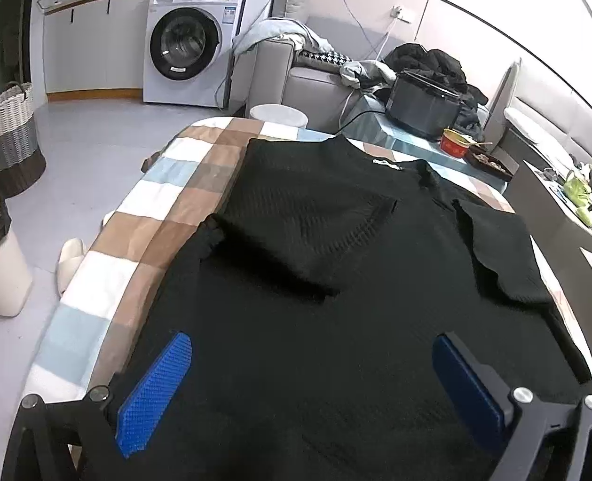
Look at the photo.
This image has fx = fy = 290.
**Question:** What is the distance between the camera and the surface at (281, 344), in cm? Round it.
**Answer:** 23 centimeters.

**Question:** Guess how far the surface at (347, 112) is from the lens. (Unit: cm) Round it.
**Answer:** 151 centimeters.

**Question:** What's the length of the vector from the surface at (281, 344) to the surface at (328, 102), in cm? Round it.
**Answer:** 159 centimeters.

